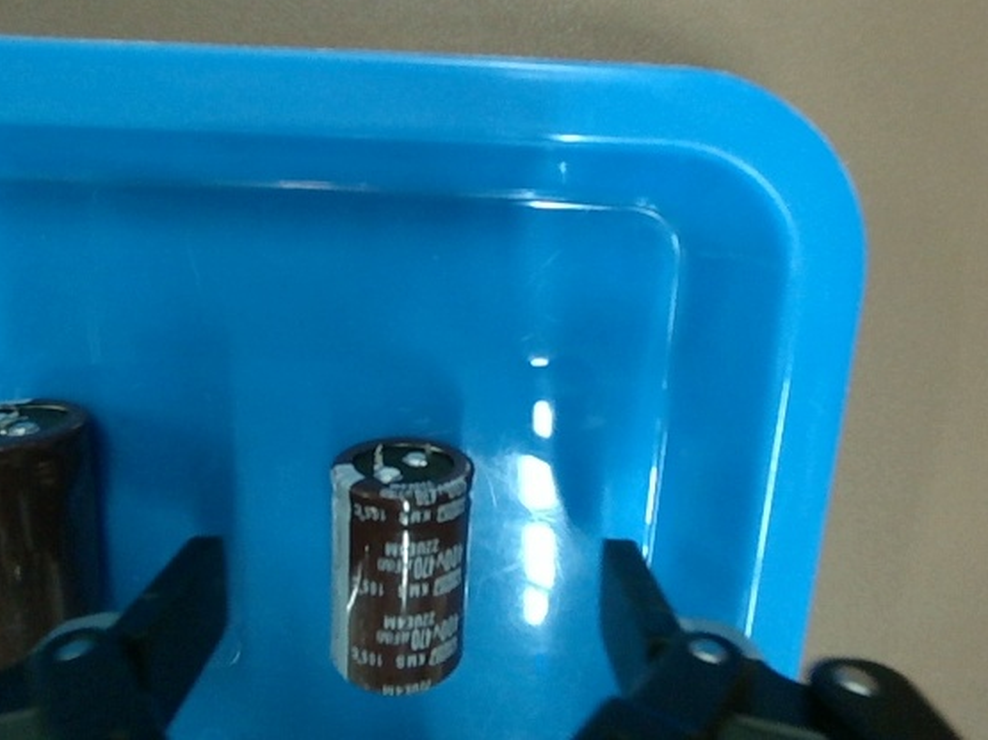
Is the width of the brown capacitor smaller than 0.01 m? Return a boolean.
false
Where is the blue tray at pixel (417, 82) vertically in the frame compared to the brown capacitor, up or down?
up
